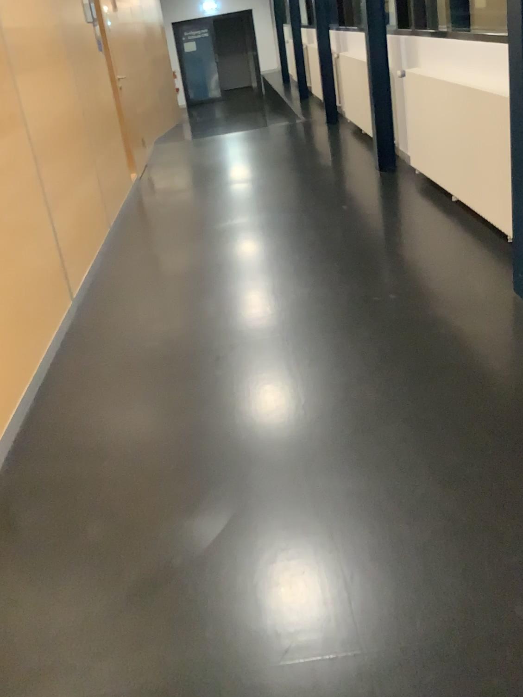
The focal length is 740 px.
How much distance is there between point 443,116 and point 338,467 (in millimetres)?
3037

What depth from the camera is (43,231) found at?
12.7ft

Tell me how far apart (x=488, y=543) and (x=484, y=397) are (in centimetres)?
79

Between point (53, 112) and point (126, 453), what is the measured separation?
107 inches

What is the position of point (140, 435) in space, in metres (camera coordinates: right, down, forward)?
(-0.46, 0.33, 2.84)

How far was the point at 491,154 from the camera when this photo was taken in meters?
4.11

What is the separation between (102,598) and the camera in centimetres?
207

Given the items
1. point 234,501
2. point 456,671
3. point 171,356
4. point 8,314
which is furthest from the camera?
point 171,356

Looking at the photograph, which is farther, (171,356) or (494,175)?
(494,175)

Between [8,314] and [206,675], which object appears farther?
[8,314]

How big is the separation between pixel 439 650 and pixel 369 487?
0.65 metres

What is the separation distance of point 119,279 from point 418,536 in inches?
119

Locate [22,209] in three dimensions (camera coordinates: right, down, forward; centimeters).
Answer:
(-114, -66, 349)

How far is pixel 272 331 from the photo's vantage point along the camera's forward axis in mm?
3551

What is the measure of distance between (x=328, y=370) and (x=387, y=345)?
308 mm

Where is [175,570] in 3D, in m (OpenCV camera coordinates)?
(-0.24, 0.62, 2.13)

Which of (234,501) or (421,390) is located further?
(421,390)

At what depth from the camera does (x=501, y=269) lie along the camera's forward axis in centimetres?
383

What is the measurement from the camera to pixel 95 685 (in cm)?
181

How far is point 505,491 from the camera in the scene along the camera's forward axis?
2.23 meters

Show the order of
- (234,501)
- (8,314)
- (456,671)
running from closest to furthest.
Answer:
(456,671) → (234,501) → (8,314)

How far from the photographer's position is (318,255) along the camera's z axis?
14.7 ft

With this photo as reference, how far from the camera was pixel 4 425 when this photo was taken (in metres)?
2.94
